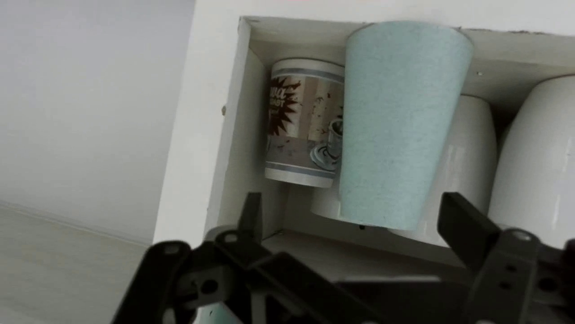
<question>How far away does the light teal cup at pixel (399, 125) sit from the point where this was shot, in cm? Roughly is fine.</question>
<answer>21</answer>
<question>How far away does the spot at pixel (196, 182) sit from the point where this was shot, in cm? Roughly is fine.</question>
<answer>23</answer>
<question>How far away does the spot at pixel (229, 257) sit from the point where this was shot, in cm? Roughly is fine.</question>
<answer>11</answer>
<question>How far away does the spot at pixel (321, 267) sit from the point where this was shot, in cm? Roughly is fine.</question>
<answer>38</answer>
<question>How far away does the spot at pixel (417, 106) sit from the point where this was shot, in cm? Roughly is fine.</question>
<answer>21</answer>
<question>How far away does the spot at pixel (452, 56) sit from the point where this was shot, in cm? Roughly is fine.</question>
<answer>21</answer>
